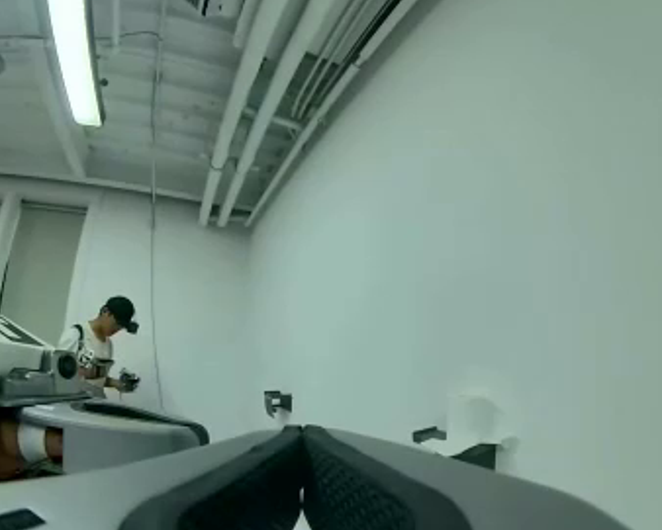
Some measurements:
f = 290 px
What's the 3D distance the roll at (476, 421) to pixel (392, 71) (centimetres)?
About 125.3 centimetres.
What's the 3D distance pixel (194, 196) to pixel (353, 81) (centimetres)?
About 187.6 centimetres.
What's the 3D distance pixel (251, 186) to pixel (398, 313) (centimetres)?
About 222.8 centimetres.
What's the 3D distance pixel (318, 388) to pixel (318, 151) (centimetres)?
About 129.5 centimetres.
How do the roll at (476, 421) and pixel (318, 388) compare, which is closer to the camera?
The roll at (476, 421).
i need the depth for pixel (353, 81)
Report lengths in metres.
About 1.385 metres.
